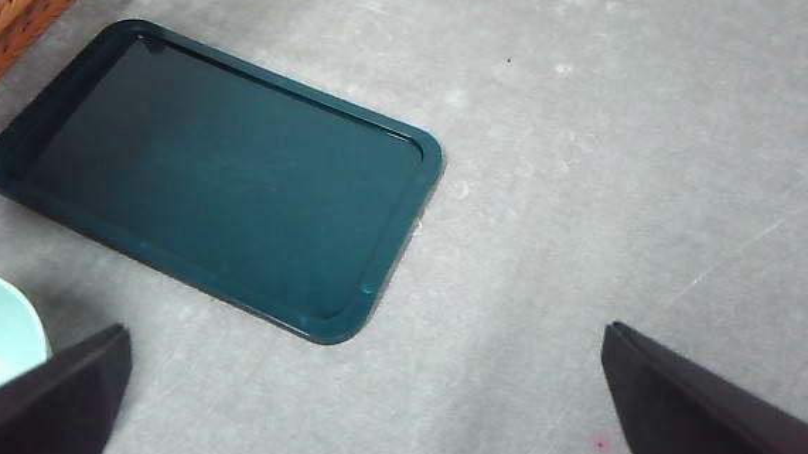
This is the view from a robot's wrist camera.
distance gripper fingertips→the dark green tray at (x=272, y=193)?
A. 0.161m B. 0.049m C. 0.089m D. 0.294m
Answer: D
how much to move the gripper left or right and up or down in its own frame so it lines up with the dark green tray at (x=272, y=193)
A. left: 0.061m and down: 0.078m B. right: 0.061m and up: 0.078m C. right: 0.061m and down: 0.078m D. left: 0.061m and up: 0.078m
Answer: A
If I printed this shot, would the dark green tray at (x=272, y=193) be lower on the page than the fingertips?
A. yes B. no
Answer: B
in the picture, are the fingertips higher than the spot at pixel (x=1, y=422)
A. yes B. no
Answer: A
